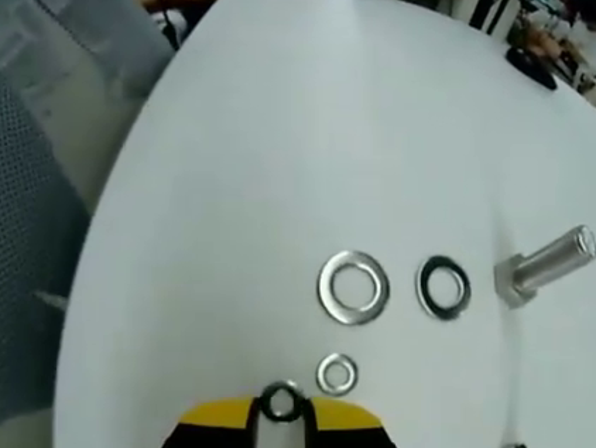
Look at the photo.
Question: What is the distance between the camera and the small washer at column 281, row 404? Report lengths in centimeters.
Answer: 11.2 centimeters

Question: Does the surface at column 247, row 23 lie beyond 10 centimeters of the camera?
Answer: yes

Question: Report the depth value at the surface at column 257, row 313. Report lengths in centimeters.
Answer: 13.0 centimeters

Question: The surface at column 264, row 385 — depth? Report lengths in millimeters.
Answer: 115 millimeters

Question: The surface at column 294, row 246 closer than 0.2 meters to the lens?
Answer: yes

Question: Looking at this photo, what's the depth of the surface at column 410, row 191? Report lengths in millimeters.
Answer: 171 millimeters

